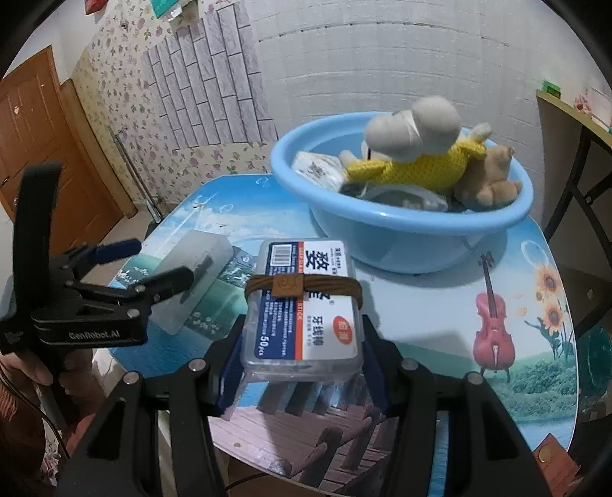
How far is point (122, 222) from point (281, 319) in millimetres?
2219

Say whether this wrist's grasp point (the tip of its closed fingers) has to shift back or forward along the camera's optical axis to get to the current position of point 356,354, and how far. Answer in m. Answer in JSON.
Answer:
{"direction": "back", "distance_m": 0.039}

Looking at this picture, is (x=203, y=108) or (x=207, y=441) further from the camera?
(x=203, y=108)

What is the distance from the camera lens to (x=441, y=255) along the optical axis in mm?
155

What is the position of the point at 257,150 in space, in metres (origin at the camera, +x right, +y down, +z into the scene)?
(-0.184, -0.433, 0.865)

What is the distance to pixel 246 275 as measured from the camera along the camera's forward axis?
22.9 cm

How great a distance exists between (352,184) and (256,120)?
0.775 m

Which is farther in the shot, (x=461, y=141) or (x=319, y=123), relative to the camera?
(x=319, y=123)

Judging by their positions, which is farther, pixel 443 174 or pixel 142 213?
pixel 142 213

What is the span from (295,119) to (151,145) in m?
0.917

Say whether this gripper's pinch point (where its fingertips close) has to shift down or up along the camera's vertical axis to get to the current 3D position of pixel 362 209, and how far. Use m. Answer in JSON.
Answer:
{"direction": "up", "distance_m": 0.062}

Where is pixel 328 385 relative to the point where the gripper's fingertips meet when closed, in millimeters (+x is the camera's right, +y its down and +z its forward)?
(16, 52, 17)

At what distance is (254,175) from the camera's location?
1.281 ft

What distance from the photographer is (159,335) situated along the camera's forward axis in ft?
0.633

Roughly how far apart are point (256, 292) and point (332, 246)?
0.160ft

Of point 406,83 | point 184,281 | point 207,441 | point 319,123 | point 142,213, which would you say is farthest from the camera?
point 142,213

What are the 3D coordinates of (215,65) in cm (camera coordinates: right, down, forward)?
(-32.2, -70.7, 59.9)

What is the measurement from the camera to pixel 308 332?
0.097 metres

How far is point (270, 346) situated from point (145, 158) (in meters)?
1.576

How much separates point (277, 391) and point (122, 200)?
2123 mm

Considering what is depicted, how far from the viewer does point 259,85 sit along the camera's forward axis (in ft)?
2.084

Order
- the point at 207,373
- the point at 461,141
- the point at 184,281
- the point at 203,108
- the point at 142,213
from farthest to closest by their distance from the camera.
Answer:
the point at 142,213 → the point at 203,108 → the point at 184,281 → the point at 461,141 → the point at 207,373

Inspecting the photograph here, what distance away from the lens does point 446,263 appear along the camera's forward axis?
16.8 cm

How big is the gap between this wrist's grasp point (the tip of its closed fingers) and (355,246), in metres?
0.082

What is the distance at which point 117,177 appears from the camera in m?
1.417

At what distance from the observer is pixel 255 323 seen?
10.0cm

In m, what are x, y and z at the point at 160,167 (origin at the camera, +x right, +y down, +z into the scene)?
(-0.866, -0.550, 1.149)
